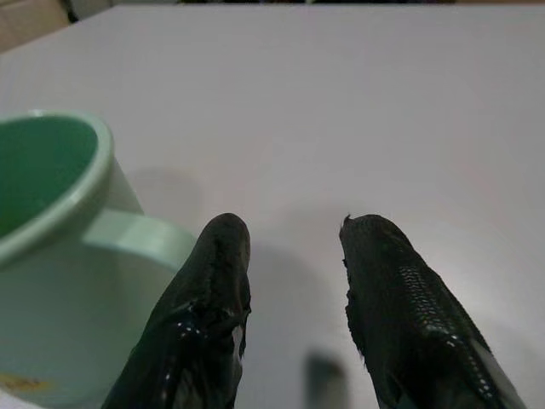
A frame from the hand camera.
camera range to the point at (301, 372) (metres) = 0.137
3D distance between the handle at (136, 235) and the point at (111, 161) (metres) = 0.034
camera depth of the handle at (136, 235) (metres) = 0.107
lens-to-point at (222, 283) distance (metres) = 0.070
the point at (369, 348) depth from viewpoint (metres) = 0.070
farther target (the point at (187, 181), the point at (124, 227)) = point at (187, 181)
